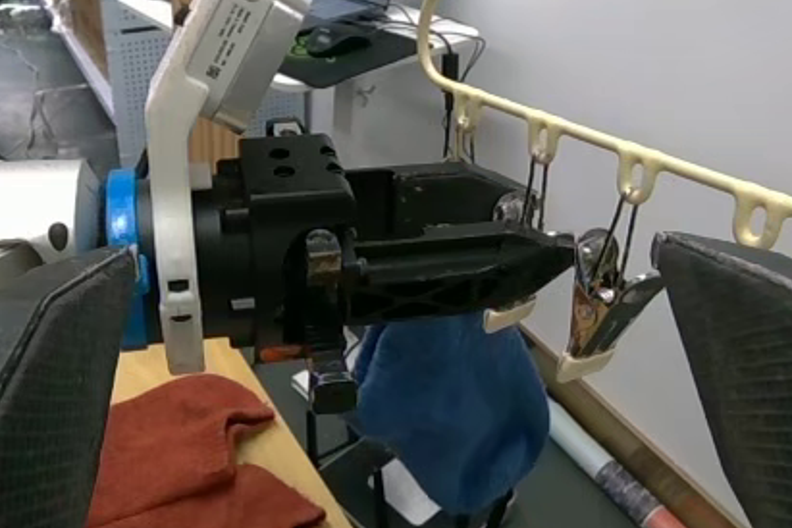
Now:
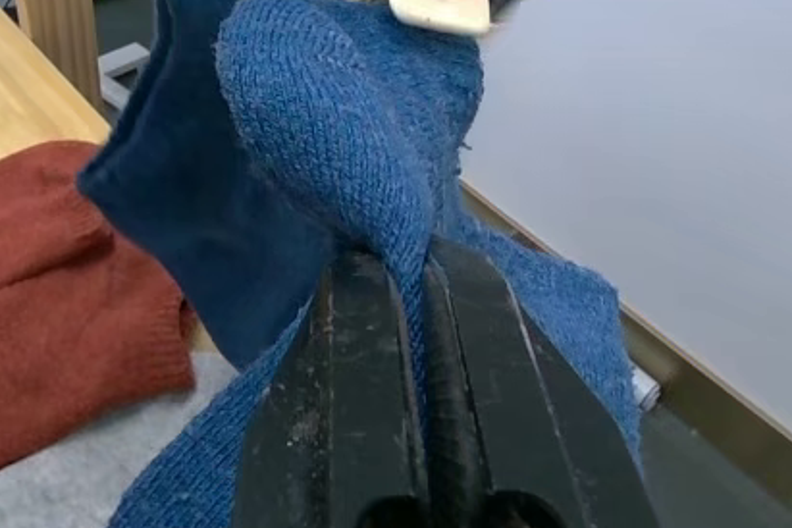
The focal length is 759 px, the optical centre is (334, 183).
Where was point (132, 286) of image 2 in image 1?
[246, 523]
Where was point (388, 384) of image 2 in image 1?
on the gripper
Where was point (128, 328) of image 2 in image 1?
out of view
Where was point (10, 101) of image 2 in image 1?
hidden
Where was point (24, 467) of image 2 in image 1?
out of view
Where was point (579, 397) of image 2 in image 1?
on the gripper
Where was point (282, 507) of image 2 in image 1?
on the gripper
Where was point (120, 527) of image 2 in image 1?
on the gripper
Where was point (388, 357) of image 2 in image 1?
on the gripper
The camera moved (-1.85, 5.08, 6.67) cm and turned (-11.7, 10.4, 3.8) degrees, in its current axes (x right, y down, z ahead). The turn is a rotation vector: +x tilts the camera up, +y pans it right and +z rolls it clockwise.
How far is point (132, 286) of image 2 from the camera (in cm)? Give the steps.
Match in image 1: (246, 523)
Lens distortion: small
With the camera's turn undone = (246, 523) rotated by (11.7, -10.4, -3.8) degrees = (130, 368)
Disparity in y = 368 - 286 = 82 px
Pixels from centre = 368 - 183 = 185 px
Depth = (focal length * move down - pixels from centre * move ahead) / disparity = (759 * 5.08 - 185 * 6.67) / 82 = (3855.72 - 1233.95) / 82 = 2621.77 / 82 = 32.0 cm
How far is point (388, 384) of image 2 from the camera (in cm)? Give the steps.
Match in image 1: it moves with the camera, so can't triangulate
Depth by eye ≈ 6.7 cm
